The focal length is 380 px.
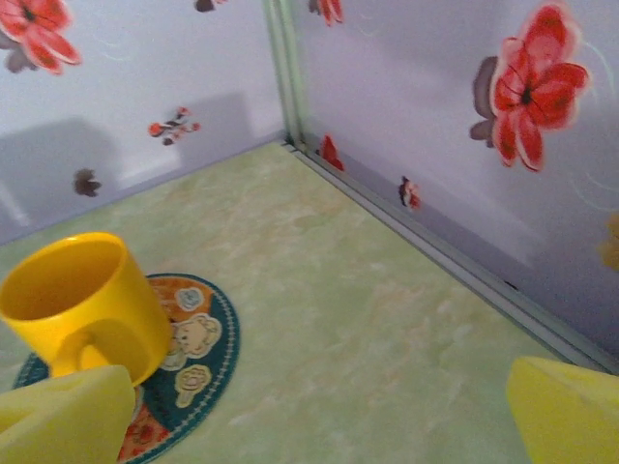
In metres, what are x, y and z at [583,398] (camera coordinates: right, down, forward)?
(0.050, 0.031, 0.069)

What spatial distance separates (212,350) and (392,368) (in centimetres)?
14.0

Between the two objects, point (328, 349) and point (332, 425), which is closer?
point (332, 425)

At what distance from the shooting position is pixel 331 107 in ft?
1.731

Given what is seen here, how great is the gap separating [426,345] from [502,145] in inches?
7.08

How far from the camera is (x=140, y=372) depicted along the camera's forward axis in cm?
26.9

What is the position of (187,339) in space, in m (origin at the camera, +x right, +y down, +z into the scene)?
(-0.103, 0.089, 0.310)

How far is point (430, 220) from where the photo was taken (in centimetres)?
44.2

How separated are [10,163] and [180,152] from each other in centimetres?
20.1

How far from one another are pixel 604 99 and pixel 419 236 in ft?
0.617

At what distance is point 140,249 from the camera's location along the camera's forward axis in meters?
0.413

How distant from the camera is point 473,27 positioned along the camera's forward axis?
11.56 inches

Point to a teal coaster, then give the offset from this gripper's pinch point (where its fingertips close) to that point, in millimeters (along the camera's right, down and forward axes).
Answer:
[199,353], offset (-91, 60, 206)

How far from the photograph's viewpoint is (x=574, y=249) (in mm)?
302

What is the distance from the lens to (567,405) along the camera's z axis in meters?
0.073

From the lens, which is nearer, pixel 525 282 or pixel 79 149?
pixel 525 282

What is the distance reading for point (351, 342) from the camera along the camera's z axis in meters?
0.292
